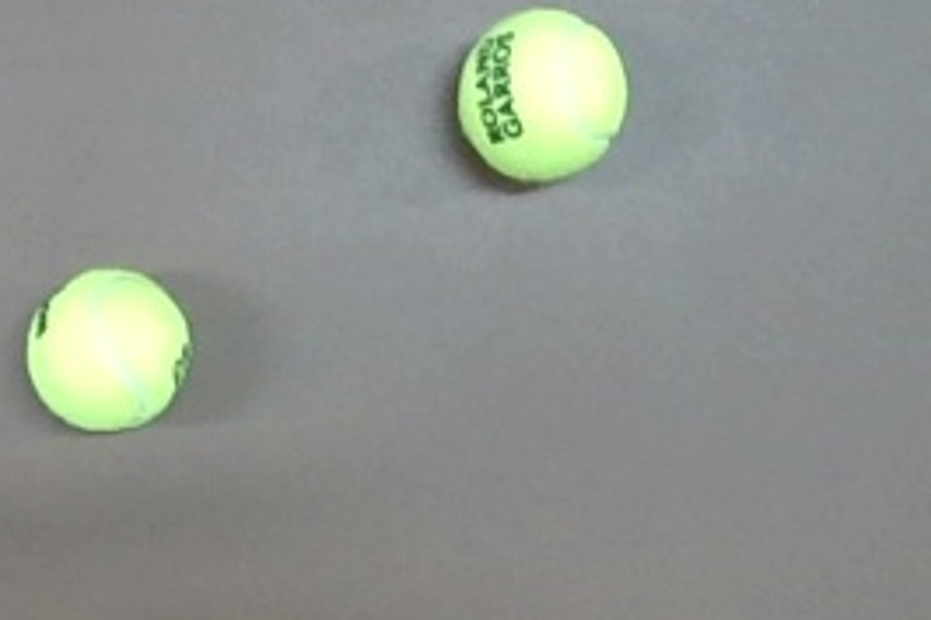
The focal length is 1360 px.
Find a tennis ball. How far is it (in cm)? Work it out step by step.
Position in the image: (106, 341)
Edges: (29, 350), (187, 350)
Span in pixels = 187 - 29 = 158 px
Physical span ≈ 6.4 cm
Depth = focal length * physical span / span in pixels = 1360 * 6.4 / 158 = 55.1 cm
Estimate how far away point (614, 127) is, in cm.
55.0
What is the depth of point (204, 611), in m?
0.617
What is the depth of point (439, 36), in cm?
58.9
